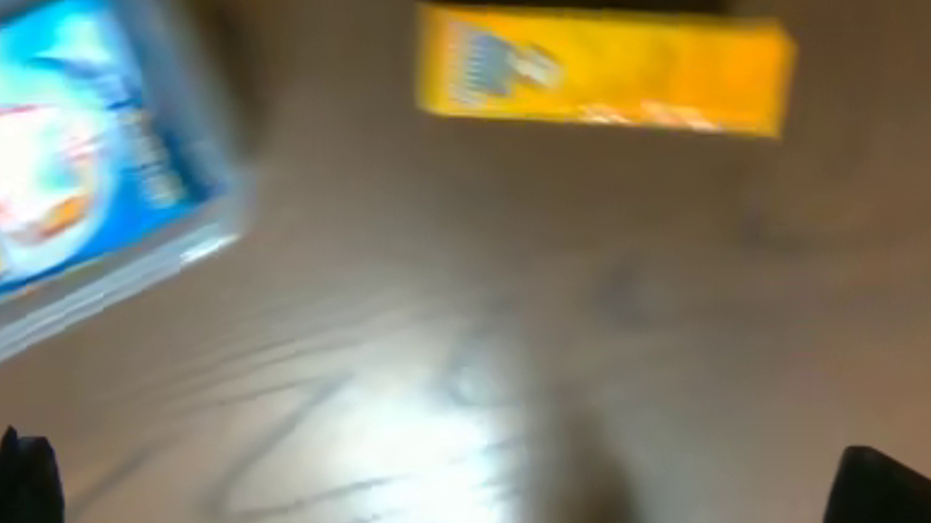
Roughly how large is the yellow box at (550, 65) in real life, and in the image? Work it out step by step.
True size ≈ 14.4 cm
Edges: (420, 58), (787, 79)
Size in the image = √((787 − 420)² + (79 − 58)²) = 368 px
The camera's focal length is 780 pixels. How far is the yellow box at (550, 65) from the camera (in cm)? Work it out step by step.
Depth = focal length × true size / size in the image = 780 × 14.4 / 368 = 30.5 cm
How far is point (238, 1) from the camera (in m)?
0.352
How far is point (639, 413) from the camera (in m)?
0.397
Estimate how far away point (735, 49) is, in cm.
30.2
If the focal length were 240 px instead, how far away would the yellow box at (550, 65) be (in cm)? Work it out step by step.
Depth = focal length × true size / size in the image = 240 × 14.4 / 368 = 9.4 cm
